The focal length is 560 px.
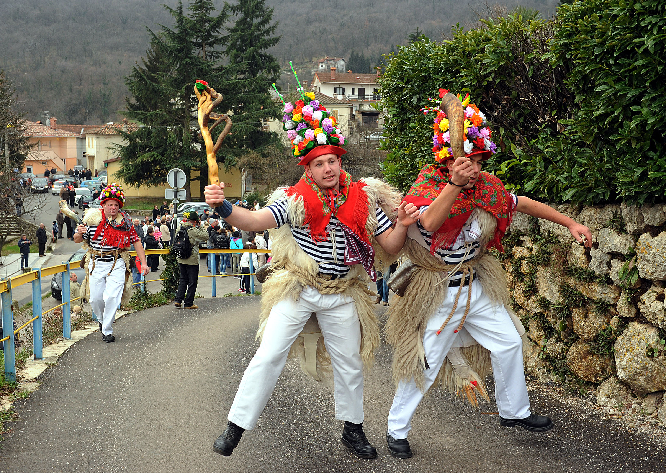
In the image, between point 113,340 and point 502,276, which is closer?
point 502,276

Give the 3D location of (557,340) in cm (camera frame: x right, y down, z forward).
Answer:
(197, 91, 489)

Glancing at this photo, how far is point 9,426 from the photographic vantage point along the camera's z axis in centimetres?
421

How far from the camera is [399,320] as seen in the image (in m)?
3.96

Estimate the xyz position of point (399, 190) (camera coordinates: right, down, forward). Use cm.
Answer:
(91, -63, 764)

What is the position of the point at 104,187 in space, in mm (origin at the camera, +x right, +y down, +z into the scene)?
(-3168, -673, 7715)

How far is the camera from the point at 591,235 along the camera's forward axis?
3.88m

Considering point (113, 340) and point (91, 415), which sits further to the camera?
point (113, 340)

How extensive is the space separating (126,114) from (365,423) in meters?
38.2

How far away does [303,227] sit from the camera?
3746 millimetres

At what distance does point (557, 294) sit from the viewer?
15.7ft

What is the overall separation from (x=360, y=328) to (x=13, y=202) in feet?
72.3

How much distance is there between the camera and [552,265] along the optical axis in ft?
15.9

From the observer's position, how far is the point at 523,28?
534cm

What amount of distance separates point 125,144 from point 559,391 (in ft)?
204

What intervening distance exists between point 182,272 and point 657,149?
321 inches

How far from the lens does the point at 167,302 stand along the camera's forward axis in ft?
35.8

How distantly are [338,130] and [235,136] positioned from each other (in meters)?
34.0

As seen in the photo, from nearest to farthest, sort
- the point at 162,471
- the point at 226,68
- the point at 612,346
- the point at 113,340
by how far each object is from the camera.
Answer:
the point at 162,471
the point at 612,346
the point at 113,340
the point at 226,68

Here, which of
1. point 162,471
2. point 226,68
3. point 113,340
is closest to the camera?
point 162,471

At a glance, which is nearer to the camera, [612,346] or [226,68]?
[612,346]

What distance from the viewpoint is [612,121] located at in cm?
404

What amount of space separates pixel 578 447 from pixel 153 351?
4.76m
